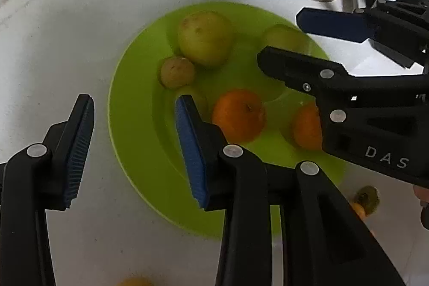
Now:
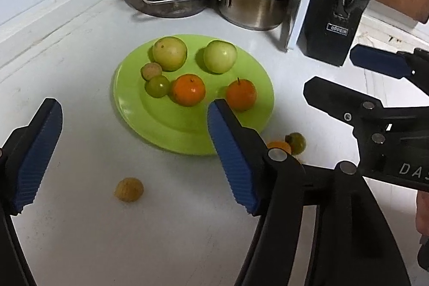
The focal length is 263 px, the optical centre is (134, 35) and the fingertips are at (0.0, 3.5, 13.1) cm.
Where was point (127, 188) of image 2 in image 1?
out of view
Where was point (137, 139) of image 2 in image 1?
[146, 204]
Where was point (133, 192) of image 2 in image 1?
out of view
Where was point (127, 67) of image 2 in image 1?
[133, 60]
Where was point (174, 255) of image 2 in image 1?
out of view
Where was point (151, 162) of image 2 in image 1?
[170, 245]
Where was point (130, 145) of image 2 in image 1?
[137, 213]
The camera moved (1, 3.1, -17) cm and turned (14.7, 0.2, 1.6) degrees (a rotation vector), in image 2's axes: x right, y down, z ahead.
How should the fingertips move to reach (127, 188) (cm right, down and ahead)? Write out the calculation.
In image 1: out of view, so can't triangulate
Depth by eye ≈ 22.5 cm
Right of the camera ≈ -0.7 cm
Down from the camera ≈ 14.9 cm
Offset = (right, down, depth) - fingertips = (-0.7, 14.9, 22.5) - (0.0, 3.5, 13.1) = (-0.7, 11.4, 9.4) cm
Between the fingers? no
